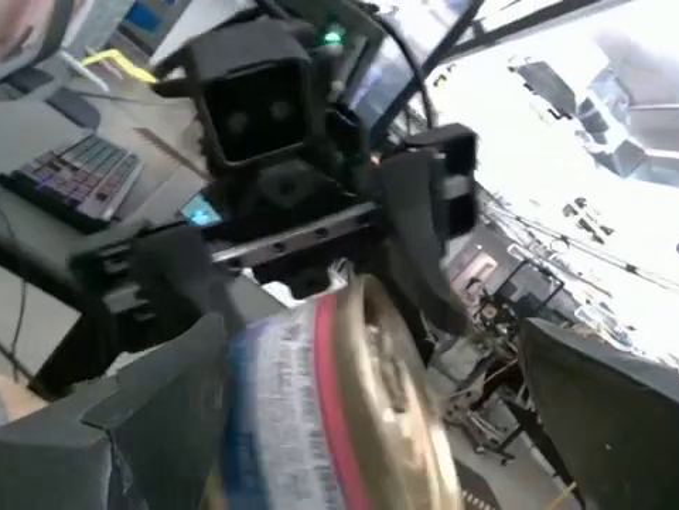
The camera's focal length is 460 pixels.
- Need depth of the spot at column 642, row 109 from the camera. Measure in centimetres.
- It's 318.8 cm away.
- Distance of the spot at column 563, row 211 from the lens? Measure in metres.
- I'd estimate 4.036 m.
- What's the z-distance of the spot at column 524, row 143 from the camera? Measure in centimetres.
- 384.2 cm or so.
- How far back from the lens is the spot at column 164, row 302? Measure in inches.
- Maybe 7.4 in.
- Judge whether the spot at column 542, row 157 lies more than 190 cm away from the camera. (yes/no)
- yes
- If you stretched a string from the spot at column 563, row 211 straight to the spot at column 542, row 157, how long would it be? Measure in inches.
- roughly 21.6 in
